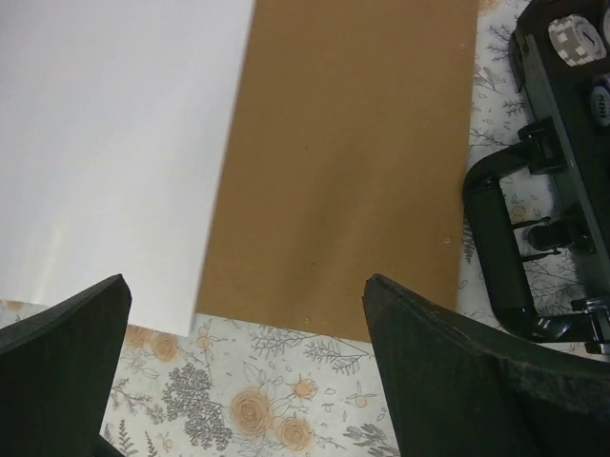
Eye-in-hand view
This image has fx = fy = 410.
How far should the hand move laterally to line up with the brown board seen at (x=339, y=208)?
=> Measured sideways from the fingers, the position of the brown board seen at (x=339, y=208) is 8.3 centimetres right.
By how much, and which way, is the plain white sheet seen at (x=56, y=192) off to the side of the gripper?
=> With respect to the gripper tips, the lateral displacement of the plain white sheet seen at (x=56, y=192) is 20.7 centimetres left.
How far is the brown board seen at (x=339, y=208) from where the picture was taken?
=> The distance between the lens and the brown board seen at (x=339, y=208) is 36.6 centimetres.
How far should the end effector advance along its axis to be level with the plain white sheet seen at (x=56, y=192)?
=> Looking down the gripper's axis, the fingertips are behind the plain white sheet seen at (x=56, y=192) by 23.9 centimetres.
